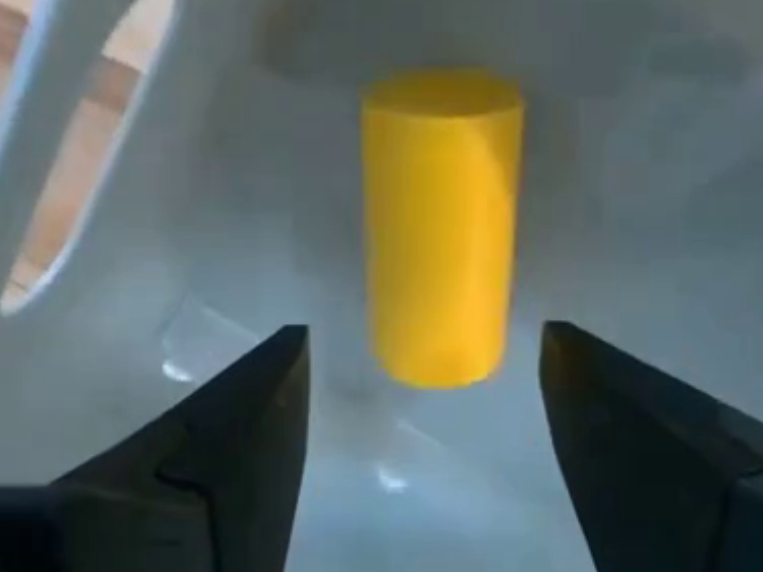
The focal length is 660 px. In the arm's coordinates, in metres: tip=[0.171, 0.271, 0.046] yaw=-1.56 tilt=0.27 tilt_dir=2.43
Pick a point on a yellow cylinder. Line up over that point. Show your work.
Yellow cylinder: at (441, 226)
Where the gripper would land: (446, 267)
Offset right in the image: about -0.001 m
Offset up in the image: about 0.009 m
Image right, in the arm's axes = (cos(yaw), sin(yaw)) = (cos(-1.56), sin(-1.56)) = (0.011, -1.000)
Image up, in the arm's axes = (-sin(yaw), cos(yaw)) = (1.000, 0.011)
Move = offset right * image right + offset up * image up = -0.001 * (0.011, -1.000) + 0.009 * (1.000, 0.011) = (0.009, 0.001) m
Goal = tip + move = (0.171, 0.271) + (0.009, 0.001) = (0.180, 0.272) m
Length of the move = sqrt(0.009^2 + 0.001^2) = 0.009 m
Lined up before moving (within 0.02 m)? 0.009 < 0.02, so yes
